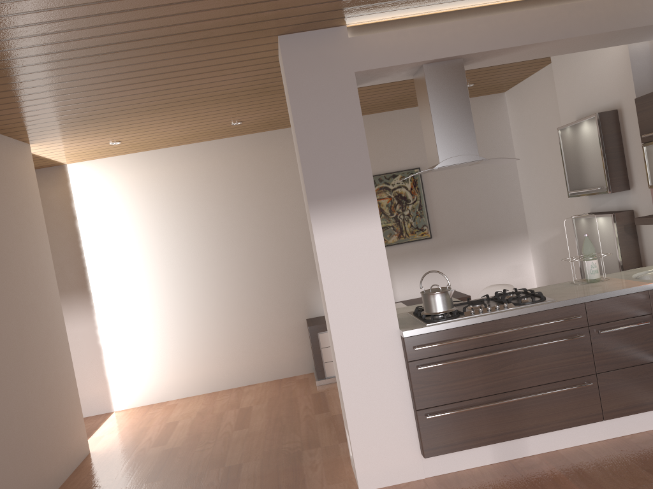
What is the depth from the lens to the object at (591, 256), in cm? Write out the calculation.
Opposite edges: (586, 234), (593, 282)
True size parallel to the image plane ≈ 31.7 cm
Size in the image = √((593 - 586)² + (282 - 234)²) = 49 px
Focal length ≈ 570 px
Depth = focal length · true size / size in the image = 570 · 31.7 / 49 = 368.8 cm
